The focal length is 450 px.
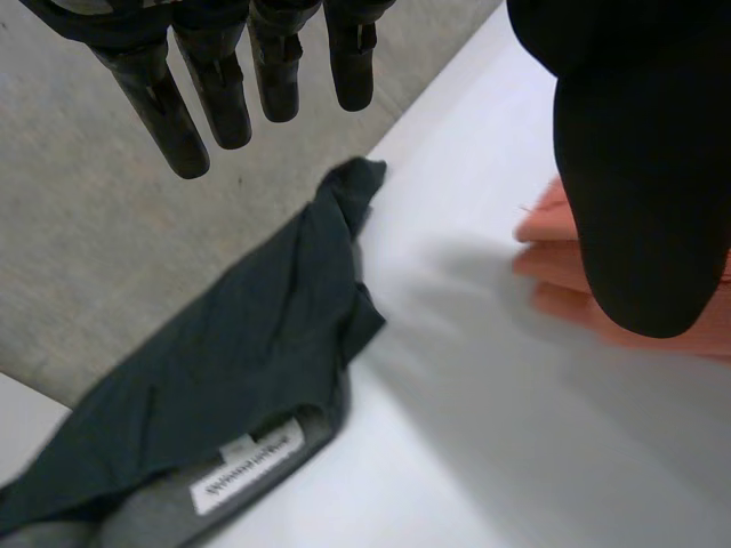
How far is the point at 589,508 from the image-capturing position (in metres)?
0.12

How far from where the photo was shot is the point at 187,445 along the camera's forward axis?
0.24 metres

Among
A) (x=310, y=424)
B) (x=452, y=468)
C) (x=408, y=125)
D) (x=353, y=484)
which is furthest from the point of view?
(x=408, y=125)

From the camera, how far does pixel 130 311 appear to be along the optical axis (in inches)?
22.34

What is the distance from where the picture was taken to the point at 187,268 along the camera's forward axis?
0.57 m

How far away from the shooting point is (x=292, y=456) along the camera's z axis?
229 millimetres

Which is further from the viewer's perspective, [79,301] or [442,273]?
[79,301]

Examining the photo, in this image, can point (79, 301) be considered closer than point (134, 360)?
No

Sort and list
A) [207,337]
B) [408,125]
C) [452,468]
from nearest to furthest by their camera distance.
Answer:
[452,468], [207,337], [408,125]

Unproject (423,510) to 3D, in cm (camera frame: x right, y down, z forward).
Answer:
(2.0, 8.3, 15.9)

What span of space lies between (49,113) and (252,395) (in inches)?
17.96

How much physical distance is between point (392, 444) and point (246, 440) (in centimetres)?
9.7

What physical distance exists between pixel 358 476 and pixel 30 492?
19.9cm

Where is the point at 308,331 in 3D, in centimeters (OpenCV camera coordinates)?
(-3.3, 3.1, 25.7)

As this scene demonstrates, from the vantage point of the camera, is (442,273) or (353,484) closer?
(353,484)

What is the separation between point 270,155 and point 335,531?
1.566 ft

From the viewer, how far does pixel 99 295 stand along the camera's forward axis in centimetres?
55.2

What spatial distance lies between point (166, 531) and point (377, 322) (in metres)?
0.16

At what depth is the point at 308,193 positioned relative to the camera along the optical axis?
0.59 meters

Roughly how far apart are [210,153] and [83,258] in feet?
0.65

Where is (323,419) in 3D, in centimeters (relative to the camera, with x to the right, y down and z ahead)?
(-2.1, 7.1, 22.3)

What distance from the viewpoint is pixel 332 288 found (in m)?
0.28

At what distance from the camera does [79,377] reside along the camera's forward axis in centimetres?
57.0
